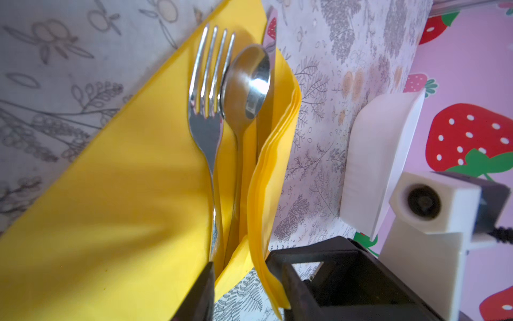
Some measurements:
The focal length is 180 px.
Query: On which side of the fork @ [205, 122] does the gripper appear in the picture, right or left?
Result: Right.
Query: The napkin @ [104, 253] stays where it is. Does the fork @ [205, 122] need to move up or down in the image to get there?
Result: Down.
Query: which side of the image does the napkin @ [104, 253] need to move toward to line up with the gripper?
Result: Right.
